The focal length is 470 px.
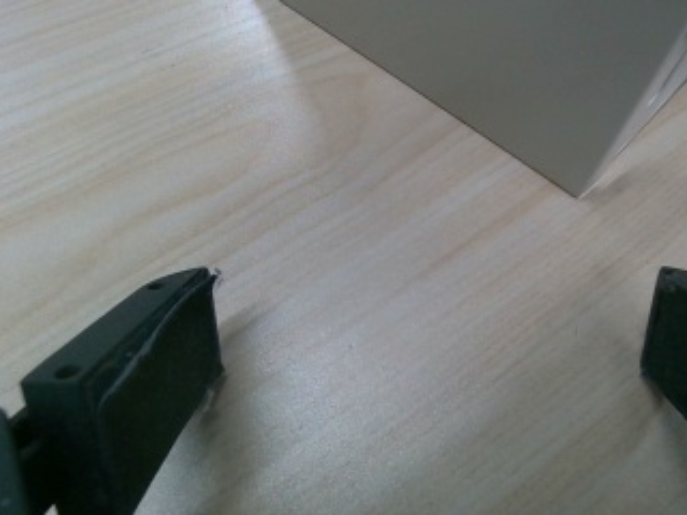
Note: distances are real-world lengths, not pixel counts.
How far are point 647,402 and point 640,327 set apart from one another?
0.017 m

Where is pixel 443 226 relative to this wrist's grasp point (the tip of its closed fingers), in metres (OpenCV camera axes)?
(0.006, -0.015, 0.003)

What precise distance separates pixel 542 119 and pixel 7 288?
13.2 centimetres

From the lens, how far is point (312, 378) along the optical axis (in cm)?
10.0

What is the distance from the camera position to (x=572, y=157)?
108mm

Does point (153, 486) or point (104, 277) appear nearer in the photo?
point (153, 486)

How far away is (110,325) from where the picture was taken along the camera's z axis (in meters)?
0.070

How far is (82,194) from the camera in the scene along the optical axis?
12.7cm

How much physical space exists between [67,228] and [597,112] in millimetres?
128

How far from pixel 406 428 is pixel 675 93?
0.407ft

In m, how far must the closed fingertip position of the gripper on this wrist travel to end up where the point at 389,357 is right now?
0.020

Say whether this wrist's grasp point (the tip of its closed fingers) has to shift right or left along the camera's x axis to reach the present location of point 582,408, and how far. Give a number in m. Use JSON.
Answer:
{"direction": "right", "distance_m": 0.031}

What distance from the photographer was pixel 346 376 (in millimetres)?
100

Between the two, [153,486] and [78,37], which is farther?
[78,37]

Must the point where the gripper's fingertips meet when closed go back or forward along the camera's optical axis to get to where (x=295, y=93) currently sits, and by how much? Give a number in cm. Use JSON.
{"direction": "forward", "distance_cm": 2.7}

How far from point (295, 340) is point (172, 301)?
0.034 meters

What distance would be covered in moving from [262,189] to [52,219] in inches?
2.09

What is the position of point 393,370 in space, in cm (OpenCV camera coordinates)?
(1.1, 2.4, 10.0)

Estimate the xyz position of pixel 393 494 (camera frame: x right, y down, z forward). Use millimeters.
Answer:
(10, 46, 89)

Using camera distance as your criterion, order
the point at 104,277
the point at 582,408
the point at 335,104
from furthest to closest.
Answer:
the point at 335,104
the point at 104,277
the point at 582,408

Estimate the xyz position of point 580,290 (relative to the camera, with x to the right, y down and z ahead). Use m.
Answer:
(0.055, 0.008, 0.104)

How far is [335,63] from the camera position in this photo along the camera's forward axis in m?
0.144

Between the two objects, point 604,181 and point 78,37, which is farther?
point 78,37

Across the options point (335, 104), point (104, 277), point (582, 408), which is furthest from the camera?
point (335, 104)

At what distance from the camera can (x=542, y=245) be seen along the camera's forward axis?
0.110 m

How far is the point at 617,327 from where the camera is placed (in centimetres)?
10.0

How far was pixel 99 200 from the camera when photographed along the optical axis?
125 millimetres
